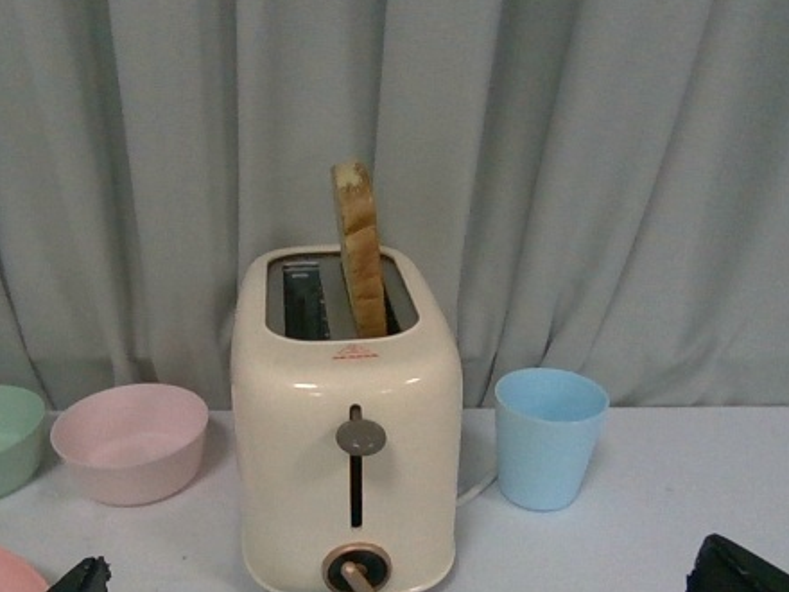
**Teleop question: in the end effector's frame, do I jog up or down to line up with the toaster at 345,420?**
Down.

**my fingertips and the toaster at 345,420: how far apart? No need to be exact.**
26 centimetres.

